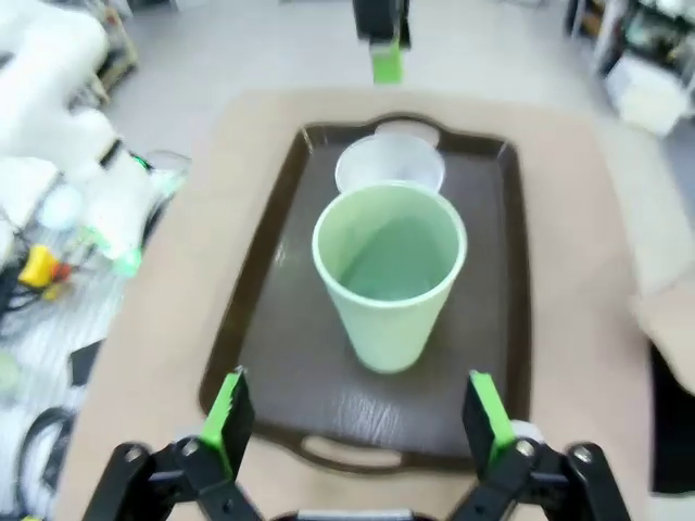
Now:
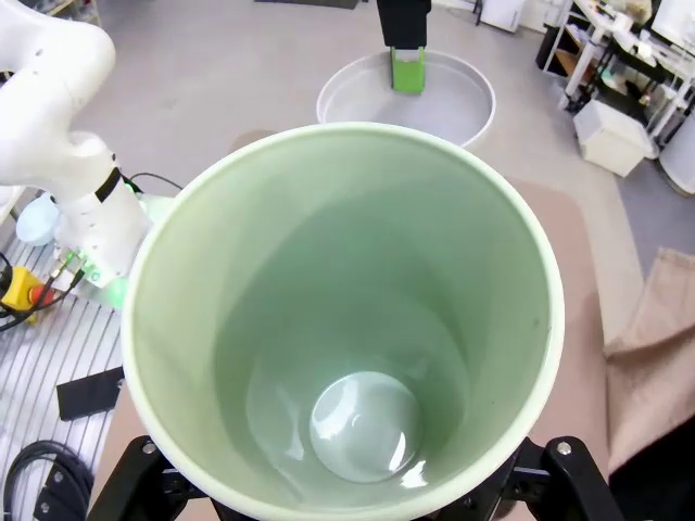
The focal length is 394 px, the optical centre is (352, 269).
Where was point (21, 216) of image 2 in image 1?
[46, 205]
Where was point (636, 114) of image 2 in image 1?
[668, 67]
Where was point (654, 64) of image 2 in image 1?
[674, 16]
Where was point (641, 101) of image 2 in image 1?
[670, 54]
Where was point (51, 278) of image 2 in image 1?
[66, 253]
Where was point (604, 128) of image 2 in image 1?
[635, 84]
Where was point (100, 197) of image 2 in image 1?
[103, 166]
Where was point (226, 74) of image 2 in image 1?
[253, 73]
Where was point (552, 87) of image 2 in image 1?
[582, 51]
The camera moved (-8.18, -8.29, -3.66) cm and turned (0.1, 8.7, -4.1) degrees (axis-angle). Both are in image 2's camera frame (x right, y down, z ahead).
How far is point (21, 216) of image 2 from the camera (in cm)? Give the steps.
In image 1: (46, 205)
Lens distortion: too large to triangulate
Depth ≈ 58.8 cm
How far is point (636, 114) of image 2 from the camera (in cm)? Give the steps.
In image 1: (668, 67)
Lens distortion: too large to triangulate
Depth ≈ 183.3 cm
